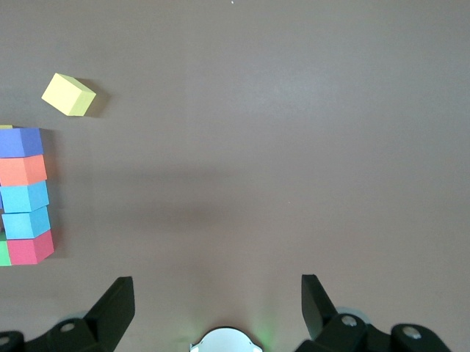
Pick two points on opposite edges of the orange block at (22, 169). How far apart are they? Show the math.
Actual size ≈ 5.8 cm
Opposite edges: (21, 158), (24, 185)
Size in the image = sqrt((24 - 21)^2 + (185 - 158)^2) = 27 px
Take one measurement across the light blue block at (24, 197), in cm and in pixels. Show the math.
Actual size ≈ 5.8 cm
Opposite edges: (23, 186), (26, 212)
Size in the image = sqrt((26 - 23)^2 + (212 - 186)^2) = 26 px
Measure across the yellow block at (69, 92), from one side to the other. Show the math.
Actual size ≈ 7.2 cm
Opposite edges: (59, 110), (77, 80)
Size in the image = sqrt((77 - 59)^2 + (110 - 80)^2) = 35 px
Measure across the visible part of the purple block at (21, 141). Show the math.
Actual size ≈ 6.1 cm
Opposite edges: (21, 127), (21, 157)
Size in the image = 157 - 127 = 30 px
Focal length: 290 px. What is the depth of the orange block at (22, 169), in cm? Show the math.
Depth = focal length * actual size / size in the image = 290 * 5.8 / 27 = 62.3 cm
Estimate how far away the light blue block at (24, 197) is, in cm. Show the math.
Depth = focal length * actual size / size in the image = 290 * 5.8 / 26 = 64.7 cm
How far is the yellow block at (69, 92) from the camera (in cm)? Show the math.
Depth = focal length * actual size / size in the image = 290 * 7.2 / 35 = 59.7 cm
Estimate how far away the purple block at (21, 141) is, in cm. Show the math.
Depth = focal length * actual size / size in the image = 290 * 6.1 / 30 = 59.0 cm
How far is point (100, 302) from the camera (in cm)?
12.1
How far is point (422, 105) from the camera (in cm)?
62.5
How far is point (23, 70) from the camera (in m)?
0.62
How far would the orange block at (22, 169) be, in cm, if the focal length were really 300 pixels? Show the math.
Depth = focal length * actual size / size in the image = 300 * 5.8 / 27 = 64.4 cm
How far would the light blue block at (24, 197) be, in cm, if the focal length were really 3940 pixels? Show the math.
Depth = focal length * actual size / size in the image = 3940 * 5.8 / 26 = 878.9 cm
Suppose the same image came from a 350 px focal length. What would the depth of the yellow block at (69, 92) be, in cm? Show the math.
Depth = focal length * actual size / size in the image = 350 * 7.2 / 35 = 72.0 cm
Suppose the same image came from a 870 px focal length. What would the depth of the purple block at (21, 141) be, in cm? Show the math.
Depth = focal length * actual size / size in the image = 870 * 6.1 / 30 = 176.9 cm
